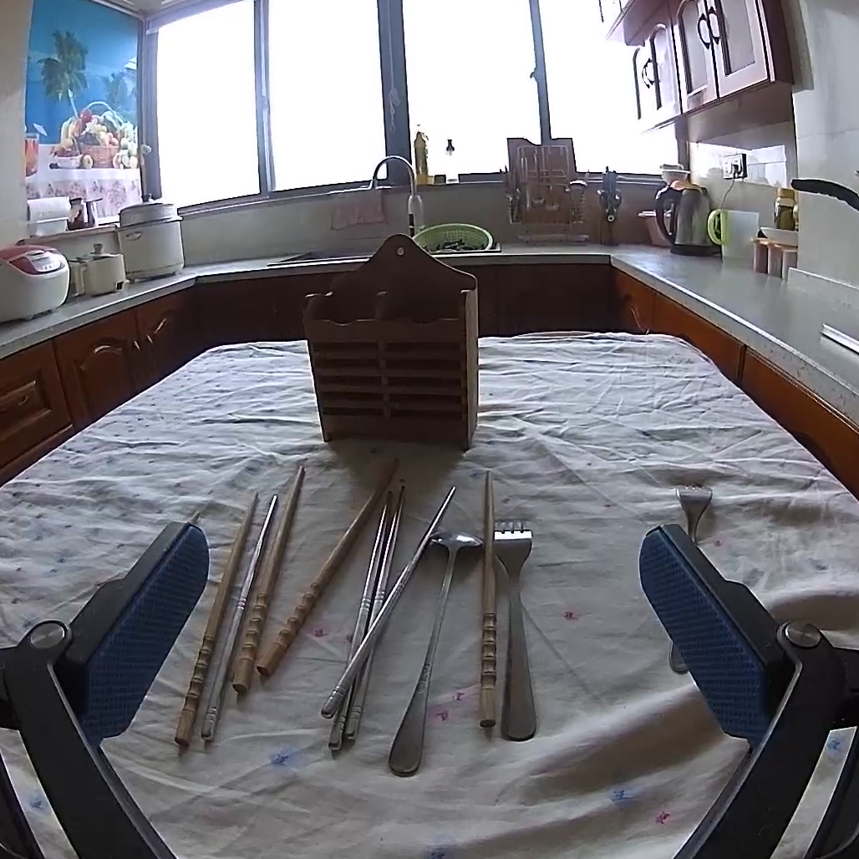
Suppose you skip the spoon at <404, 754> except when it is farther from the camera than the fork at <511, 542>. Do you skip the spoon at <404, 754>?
yes

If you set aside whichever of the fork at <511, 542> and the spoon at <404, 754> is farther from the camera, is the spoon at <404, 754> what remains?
yes

